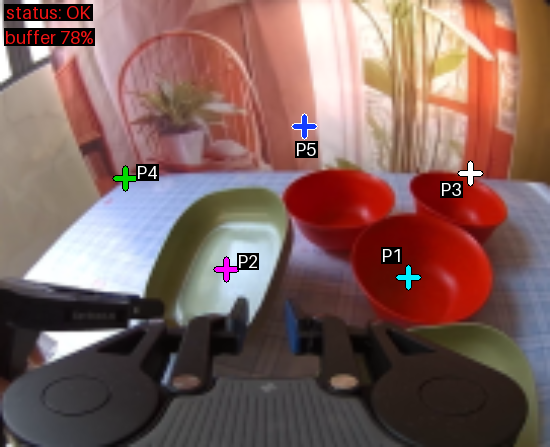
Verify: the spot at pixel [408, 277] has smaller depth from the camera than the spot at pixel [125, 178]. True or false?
true
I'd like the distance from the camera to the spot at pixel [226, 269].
20.7 cm
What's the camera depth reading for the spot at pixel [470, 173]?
40.0 cm
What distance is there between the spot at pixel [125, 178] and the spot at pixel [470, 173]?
93.2 cm
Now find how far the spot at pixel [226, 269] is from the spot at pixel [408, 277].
16.0 cm
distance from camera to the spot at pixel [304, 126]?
50.0 cm
